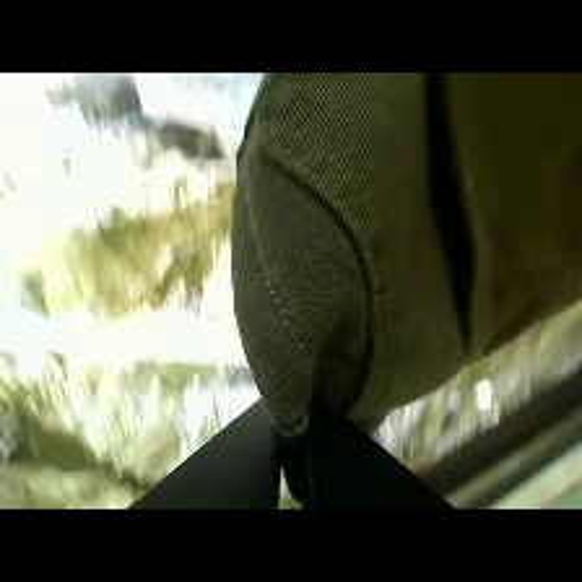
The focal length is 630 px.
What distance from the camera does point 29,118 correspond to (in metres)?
0.39

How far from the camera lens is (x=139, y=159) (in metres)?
0.40

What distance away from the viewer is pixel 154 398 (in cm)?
42.0

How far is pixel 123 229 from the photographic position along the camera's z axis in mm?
405

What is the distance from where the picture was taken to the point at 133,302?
41.0 centimetres

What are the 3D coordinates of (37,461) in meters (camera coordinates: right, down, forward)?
(-0.154, 0.103, 0.404)

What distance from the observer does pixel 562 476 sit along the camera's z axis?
0.51 metres

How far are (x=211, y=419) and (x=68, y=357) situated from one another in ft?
0.34

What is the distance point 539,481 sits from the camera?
506 millimetres

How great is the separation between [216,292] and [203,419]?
0.09m

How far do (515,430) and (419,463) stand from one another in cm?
8.7

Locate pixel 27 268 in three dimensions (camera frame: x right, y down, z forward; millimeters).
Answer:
(-156, -21, 393)

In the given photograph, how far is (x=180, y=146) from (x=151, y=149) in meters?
0.02

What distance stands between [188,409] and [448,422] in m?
0.20

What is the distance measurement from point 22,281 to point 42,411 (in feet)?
0.28

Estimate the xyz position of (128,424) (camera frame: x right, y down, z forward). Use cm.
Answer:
(-9.8, 8.2, 41.7)

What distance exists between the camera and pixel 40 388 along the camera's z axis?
1.313ft

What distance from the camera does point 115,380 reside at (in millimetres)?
412
